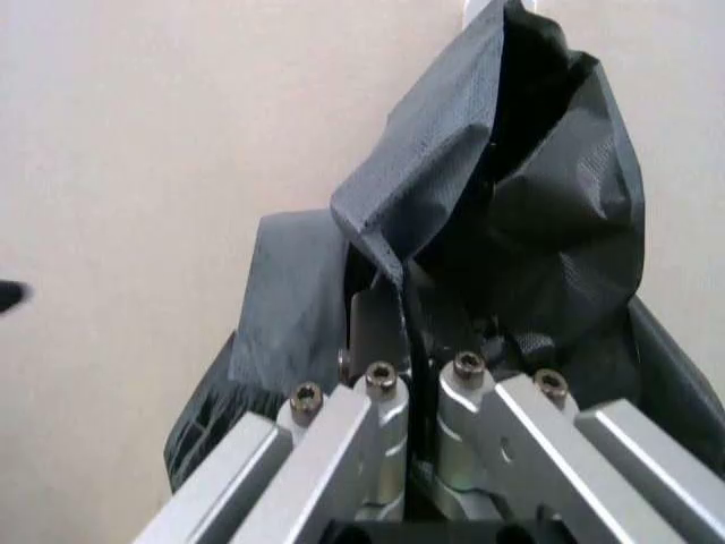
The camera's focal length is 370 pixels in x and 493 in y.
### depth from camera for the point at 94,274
39cm, roughly.

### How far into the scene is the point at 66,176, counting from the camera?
It's about 38cm away.

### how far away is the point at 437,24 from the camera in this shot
Around 28cm.

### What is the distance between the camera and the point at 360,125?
I'd estimate 30cm.

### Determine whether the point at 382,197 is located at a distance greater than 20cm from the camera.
No.

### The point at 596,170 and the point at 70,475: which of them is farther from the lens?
The point at 70,475 sits farther back.

